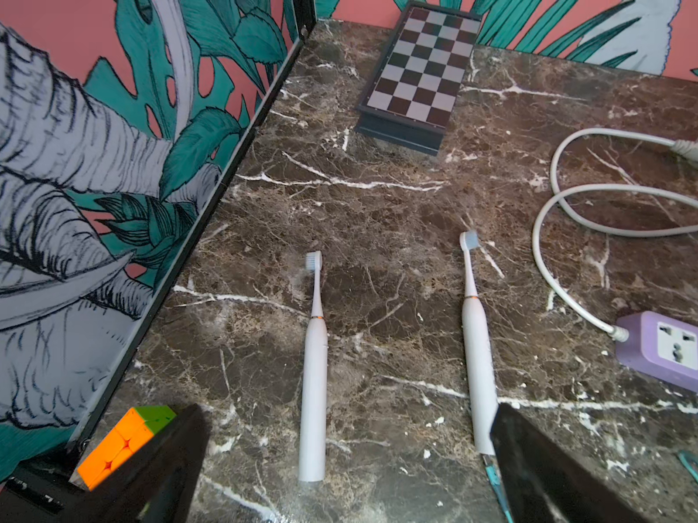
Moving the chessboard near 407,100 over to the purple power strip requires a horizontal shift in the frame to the right.
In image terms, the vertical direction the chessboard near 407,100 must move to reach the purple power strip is down.
